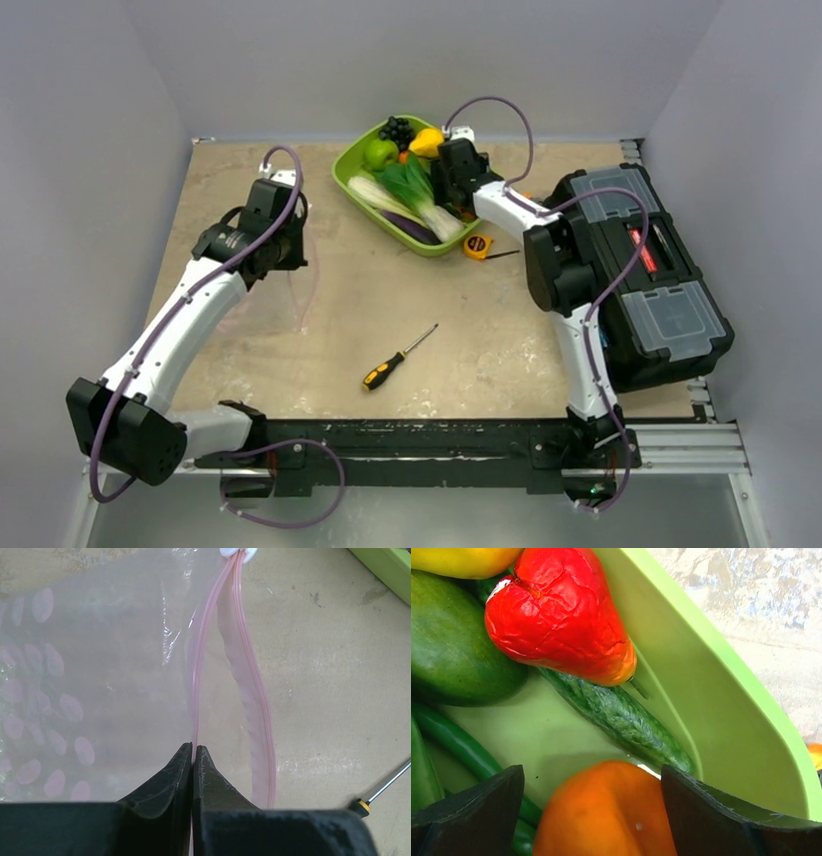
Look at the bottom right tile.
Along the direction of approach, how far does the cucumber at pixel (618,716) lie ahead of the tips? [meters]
0.016 m
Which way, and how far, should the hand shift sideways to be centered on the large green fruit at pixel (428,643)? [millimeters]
left: 67 mm
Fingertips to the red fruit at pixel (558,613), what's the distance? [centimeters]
8.3 cm
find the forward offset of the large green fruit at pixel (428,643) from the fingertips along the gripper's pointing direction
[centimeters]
2.0 cm
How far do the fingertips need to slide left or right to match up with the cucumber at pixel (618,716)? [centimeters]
right: 1.4 cm
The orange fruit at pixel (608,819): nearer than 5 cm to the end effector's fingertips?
yes
